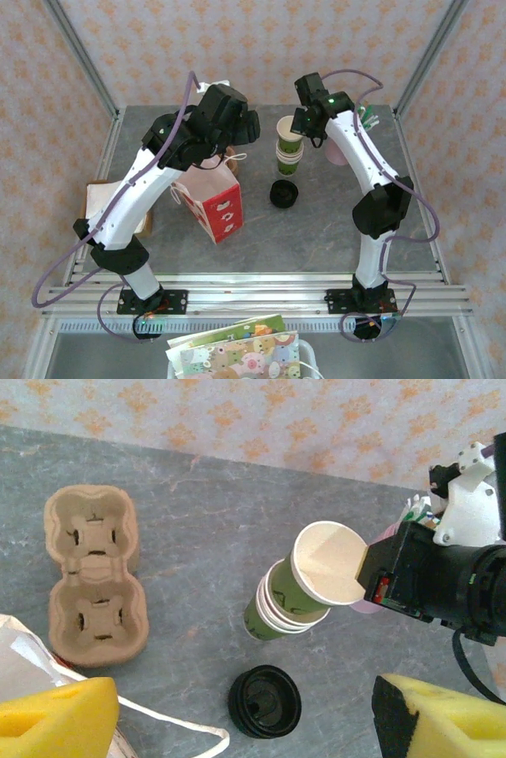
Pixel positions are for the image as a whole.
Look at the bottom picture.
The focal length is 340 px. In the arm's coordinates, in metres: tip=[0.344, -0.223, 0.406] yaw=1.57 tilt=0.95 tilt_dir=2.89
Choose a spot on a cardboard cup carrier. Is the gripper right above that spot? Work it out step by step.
Cardboard cup carrier: at (95, 576)
Going straight down, the gripper lands at: (145, 724)
Offset right in the picture ≈ -0.081 m
Offset up in the picture ≈ 0.154 m
Picture right, in the arm's axes = (cos(yaw), sin(yaw)) = (cos(1.57), sin(1.57)) = (0.001, 1.000)
Picture up, in the arm's axes = (-sin(yaw), cos(yaw)) = (-1.000, 0.001)
Move = offset right × picture right + offset up × picture up = -0.081 × (0.001, 1.000) + 0.154 × (-1.000, 0.001) = (-0.154, -0.081) m
New position = tip + move = (0.344, -0.223) + (-0.154, -0.081) = (0.190, -0.304) m
Length of the move = √((-0.154)² + (-0.081)²) = 0.174 m
Lined up (within 0.02 m)? 0.174 ≥ 0.02, so no
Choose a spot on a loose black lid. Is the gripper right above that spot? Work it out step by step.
Loose black lid: at (265, 703)
Going straight down, the gripper lands at: (145, 724)
Offset right in the picture ≈ 0.150 m
Offset up in the picture ≈ 0.026 m
Picture right, in the arm's axes = (cos(yaw), sin(yaw)) = (cos(1.57), sin(1.57)) = (0.001, 1.000)
Picture up, in the arm's axes = (-sin(yaw), cos(yaw)) = (-1.000, 0.001)
Move = offset right × picture right + offset up × picture up = 0.150 × (0.001, 1.000) + 0.026 × (-1.000, 0.001) = (-0.026, 0.150) m
New position = tip + move = (0.344, -0.223) + (-0.026, 0.150) = (0.318, -0.073) m
Length of the move = √((-0.026)² + 0.150²) = 0.152 m
Lined up (within 0.02 m)? 0.152 ≥ 0.02, so no
